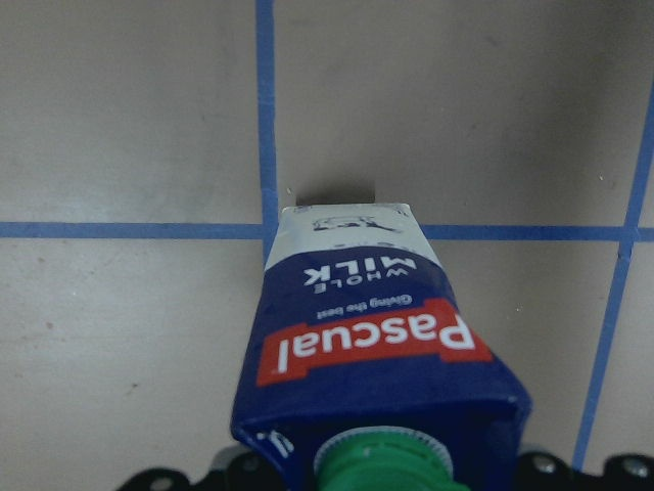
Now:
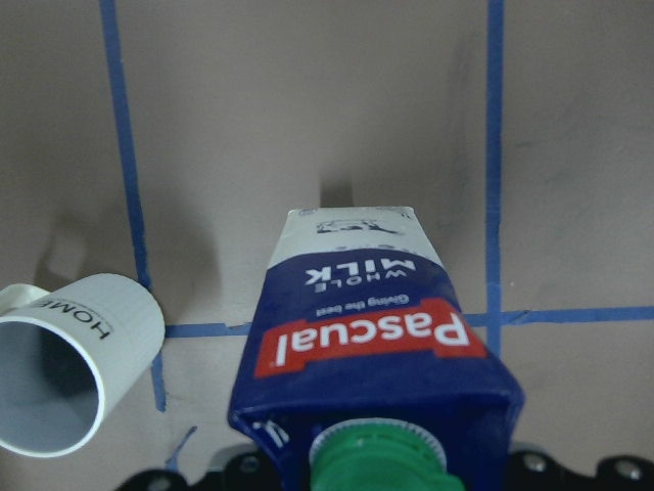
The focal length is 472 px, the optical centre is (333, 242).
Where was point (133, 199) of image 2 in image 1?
out of view
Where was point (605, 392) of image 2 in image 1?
hidden
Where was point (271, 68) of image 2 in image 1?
out of view
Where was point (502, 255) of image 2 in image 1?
[277, 157]
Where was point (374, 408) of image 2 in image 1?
moved
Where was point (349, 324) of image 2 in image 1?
moved
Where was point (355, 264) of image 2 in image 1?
moved
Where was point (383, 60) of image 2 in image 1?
out of view
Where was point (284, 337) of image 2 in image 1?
moved
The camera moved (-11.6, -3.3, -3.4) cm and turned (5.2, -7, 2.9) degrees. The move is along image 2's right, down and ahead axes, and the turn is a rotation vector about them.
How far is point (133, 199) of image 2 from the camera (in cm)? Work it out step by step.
Same point in image 1: out of view, so can't triangulate
Estimated depth ≈ 32.6 cm
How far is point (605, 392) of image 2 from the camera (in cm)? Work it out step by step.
Same point in image 1: hidden, so can't triangulate
Estimated depth ≈ 34.4 cm
